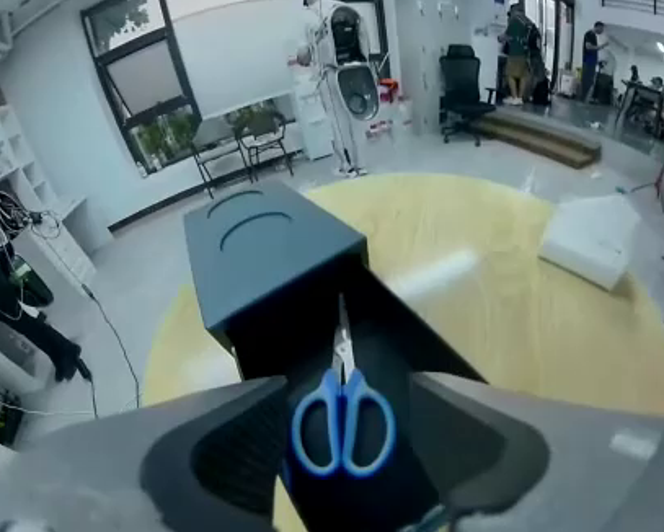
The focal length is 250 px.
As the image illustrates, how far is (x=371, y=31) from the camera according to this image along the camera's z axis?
233.3 centimetres

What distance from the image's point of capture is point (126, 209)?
2436 mm

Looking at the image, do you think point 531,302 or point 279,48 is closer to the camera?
point 531,302

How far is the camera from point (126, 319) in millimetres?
1330

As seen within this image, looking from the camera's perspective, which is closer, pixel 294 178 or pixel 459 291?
pixel 459 291

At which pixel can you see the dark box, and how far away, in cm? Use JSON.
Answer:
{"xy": [271, 266], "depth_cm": 22.6}

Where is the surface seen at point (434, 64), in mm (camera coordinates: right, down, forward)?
(1195, -2359, 2215)

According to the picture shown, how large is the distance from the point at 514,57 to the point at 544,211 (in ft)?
13.535

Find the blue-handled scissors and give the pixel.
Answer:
[343, 416]

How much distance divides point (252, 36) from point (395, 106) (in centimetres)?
186.7

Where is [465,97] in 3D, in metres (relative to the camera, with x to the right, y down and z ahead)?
(1.559, -1.968, 2.270)

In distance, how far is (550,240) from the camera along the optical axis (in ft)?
0.790

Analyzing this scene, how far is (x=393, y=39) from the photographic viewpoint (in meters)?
2.359

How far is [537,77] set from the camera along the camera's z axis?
2.346 metres

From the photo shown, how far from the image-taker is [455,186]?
1.340 ft

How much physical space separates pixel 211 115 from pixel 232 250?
10.138 ft

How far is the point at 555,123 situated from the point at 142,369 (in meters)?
4.278

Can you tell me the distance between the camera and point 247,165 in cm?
244.4
